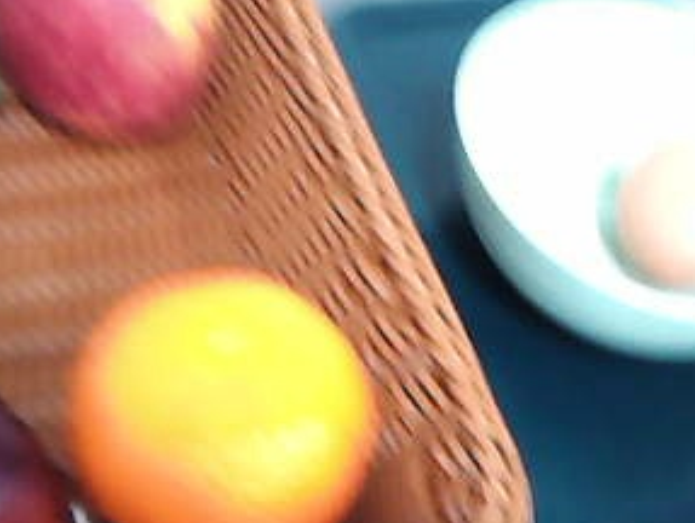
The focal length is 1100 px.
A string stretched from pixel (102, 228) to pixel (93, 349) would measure 4 inches.
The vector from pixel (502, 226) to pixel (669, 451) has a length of 4 inches.
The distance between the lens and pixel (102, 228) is 14 inches.
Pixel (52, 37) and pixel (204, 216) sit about 3 inches from each other.
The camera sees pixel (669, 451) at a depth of 14 inches.
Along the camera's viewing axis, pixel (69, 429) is 11 inches out.
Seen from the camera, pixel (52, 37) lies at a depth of 13 inches.
